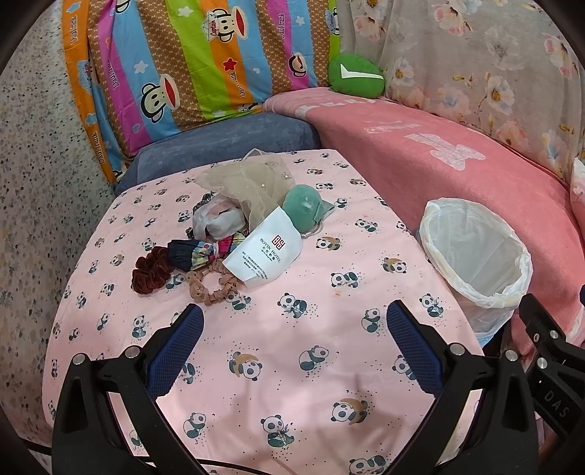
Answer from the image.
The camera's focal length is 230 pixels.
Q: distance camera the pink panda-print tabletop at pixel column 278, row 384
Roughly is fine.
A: I'd say 190 mm.
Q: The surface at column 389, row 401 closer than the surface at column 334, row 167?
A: Yes.
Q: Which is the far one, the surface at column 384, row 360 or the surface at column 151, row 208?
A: The surface at column 151, row 208 lies farther out.
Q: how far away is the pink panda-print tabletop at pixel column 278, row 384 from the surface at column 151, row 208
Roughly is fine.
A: About 457 mm.
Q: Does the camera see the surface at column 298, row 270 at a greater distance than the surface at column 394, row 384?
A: Yes.
